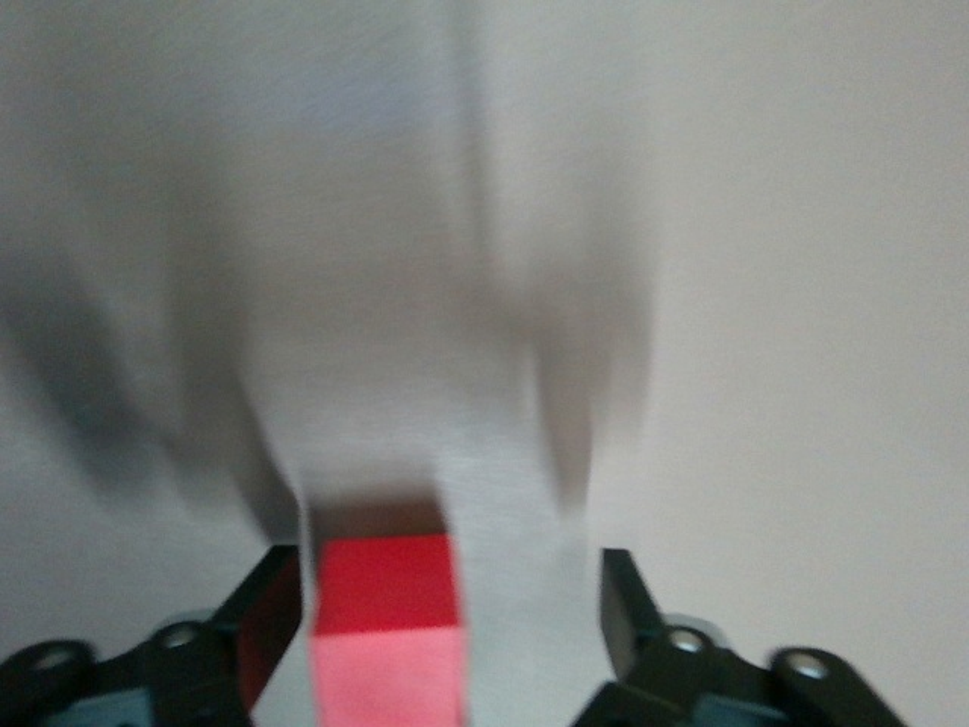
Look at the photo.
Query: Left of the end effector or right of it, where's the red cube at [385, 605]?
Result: left
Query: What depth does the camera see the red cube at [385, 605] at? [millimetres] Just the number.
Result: 138
